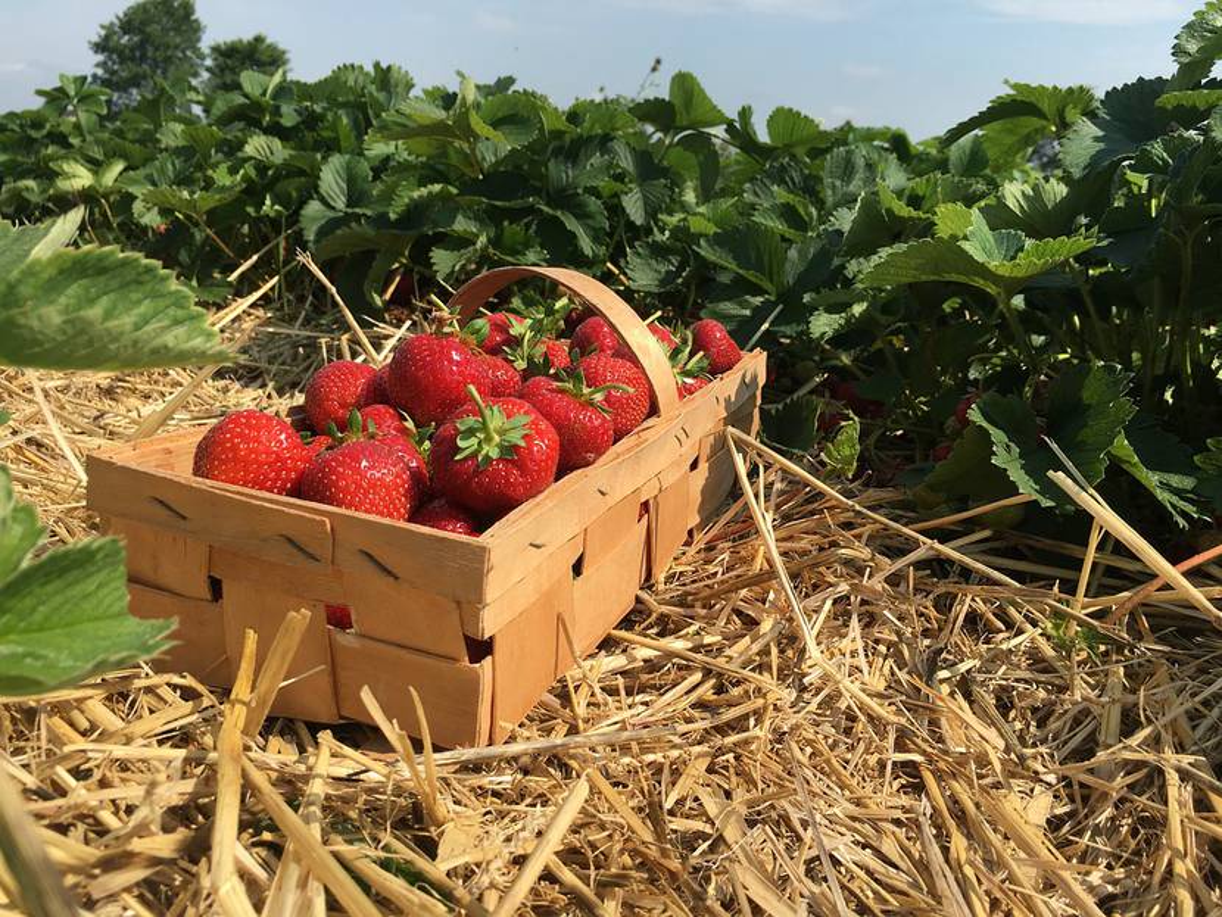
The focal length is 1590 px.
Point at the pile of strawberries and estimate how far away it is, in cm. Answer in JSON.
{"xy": [460, 417], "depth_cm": 68.4}
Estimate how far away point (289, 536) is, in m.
0.622
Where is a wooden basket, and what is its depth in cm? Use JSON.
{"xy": [424, 574], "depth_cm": 60.9}
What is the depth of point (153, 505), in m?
0.648
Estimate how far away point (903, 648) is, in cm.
73.9
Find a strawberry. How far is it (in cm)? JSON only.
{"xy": [493, 455], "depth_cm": 65.2}
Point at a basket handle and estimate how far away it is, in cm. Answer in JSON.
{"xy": [599, 305], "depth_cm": 74.9}
